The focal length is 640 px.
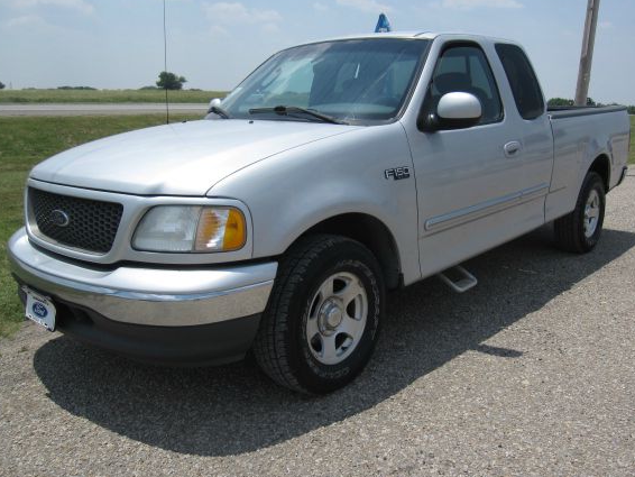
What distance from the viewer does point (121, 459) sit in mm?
2723

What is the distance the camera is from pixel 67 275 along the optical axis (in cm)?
289

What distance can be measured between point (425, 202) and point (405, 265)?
38 cm

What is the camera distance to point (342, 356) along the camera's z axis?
328 centimetres

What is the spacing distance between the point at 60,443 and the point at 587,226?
4898 millimetres

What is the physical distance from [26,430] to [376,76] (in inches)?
105

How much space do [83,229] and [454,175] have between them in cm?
211

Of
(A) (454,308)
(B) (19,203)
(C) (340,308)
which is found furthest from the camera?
(B) (19,203)

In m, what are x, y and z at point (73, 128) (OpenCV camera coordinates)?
(-6.76, -3.05, 17.71)

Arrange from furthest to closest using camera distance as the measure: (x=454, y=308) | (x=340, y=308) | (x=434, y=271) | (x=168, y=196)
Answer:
(x=454, y=308) → (x=434, y=271) → (x=340, y=308) → (x=168, y=196)

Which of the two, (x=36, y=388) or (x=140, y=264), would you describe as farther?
(x=36, y=388)

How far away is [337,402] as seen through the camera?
317 centimetres

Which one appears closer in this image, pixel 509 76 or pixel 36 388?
pixel 36 388

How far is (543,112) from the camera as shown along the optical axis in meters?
4.91

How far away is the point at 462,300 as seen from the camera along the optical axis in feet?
15.3

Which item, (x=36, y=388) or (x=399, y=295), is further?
(x=399, y=295)

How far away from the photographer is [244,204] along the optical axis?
2.72m

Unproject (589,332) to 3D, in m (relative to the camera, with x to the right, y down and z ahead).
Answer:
(1.74, 0.60, 4.03)

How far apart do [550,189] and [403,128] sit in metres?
2.00

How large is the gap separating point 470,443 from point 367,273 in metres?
0.97

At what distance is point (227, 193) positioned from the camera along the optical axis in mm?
2703

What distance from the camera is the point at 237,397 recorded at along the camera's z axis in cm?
324

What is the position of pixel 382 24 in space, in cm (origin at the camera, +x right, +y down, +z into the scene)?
(71, -234, 695)
